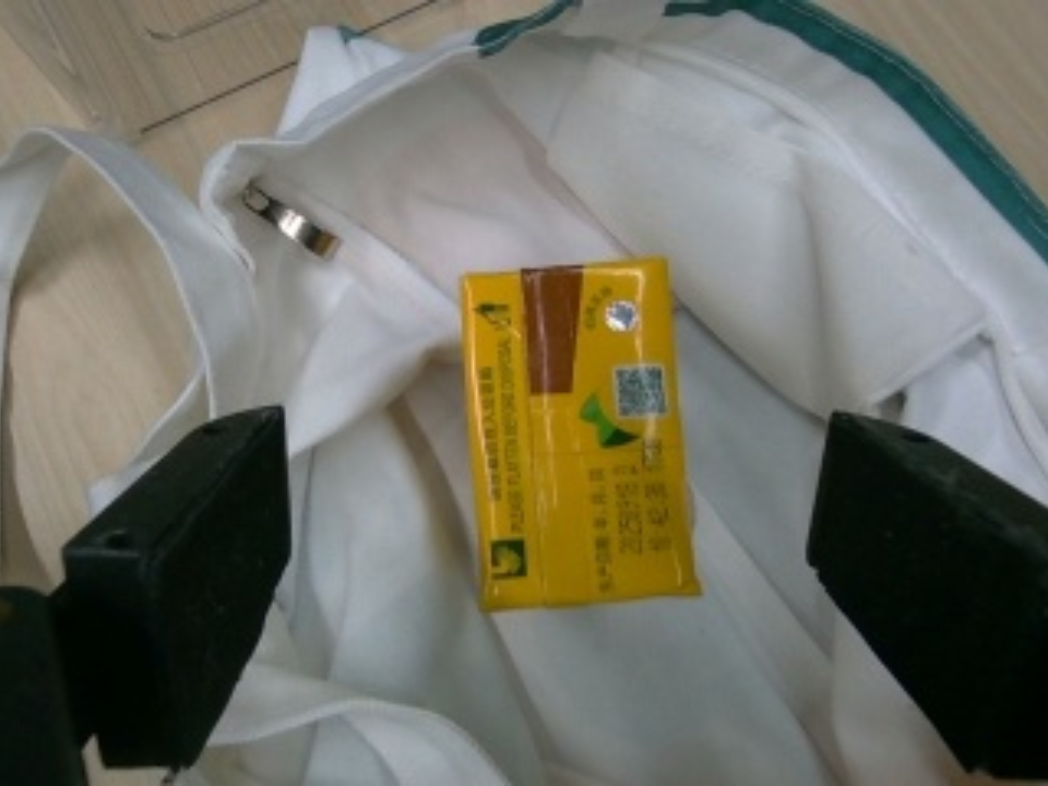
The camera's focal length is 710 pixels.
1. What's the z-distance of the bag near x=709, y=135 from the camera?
About 21.7 cm.
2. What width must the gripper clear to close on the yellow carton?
About 3.8 cm.
